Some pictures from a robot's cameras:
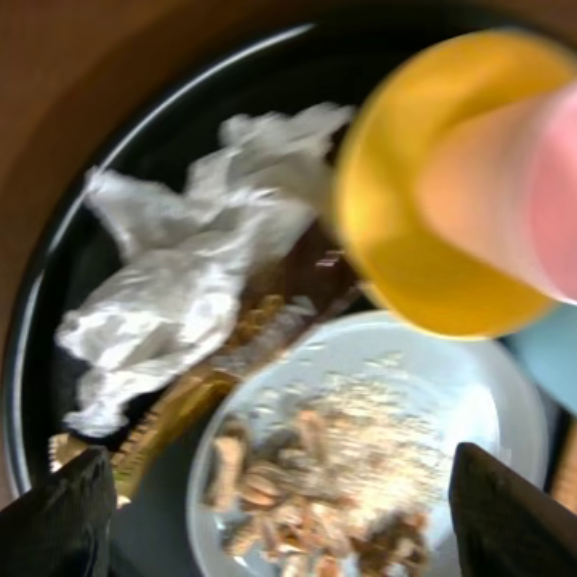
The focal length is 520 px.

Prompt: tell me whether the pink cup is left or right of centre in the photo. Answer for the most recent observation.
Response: Right.

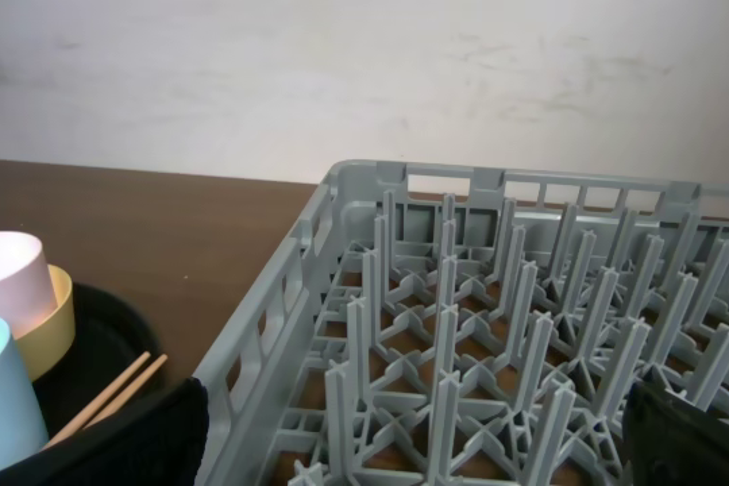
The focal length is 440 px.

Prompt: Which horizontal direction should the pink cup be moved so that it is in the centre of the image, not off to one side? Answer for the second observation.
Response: Right.

